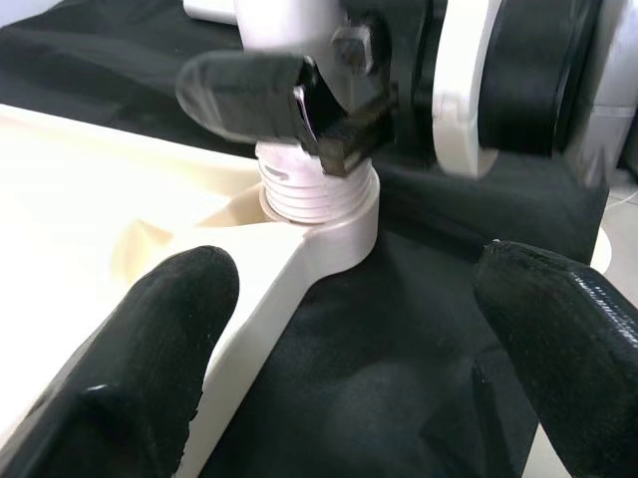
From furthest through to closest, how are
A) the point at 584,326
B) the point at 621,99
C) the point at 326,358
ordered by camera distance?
the point at 326,358 > the point at 621,99 > the point at 584,326

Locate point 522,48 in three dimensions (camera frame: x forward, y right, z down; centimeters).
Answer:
(9.7, 4.8, -4.6)

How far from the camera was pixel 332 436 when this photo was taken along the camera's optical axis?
0.607 feet

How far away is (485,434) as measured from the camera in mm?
177

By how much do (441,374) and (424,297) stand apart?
0.046 meters

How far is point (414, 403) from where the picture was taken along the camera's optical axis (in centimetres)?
19.0

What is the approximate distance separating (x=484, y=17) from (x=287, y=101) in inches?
2.04

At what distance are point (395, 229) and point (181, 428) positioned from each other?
206 mm

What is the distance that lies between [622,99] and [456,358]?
14.2 centimetres

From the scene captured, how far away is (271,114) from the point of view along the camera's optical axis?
0.375 feet

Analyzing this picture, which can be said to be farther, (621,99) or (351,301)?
(351,301)

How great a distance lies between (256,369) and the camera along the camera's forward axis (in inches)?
7.60

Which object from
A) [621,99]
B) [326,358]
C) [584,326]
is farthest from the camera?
[326,358]

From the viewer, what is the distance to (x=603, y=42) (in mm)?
89

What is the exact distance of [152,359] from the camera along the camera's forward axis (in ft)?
0.205

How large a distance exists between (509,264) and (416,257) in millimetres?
161

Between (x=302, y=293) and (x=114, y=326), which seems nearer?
(x=114, y=326)

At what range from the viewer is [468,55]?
98mm

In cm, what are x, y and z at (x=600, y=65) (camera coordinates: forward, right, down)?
(9.1, 6.2, -3.9)

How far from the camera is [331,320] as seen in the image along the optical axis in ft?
0.745

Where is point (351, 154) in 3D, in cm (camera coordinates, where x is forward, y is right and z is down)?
(11.4, 0.8, -2.4)

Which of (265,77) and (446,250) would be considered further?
(446,250)

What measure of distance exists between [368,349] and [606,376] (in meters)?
0.157
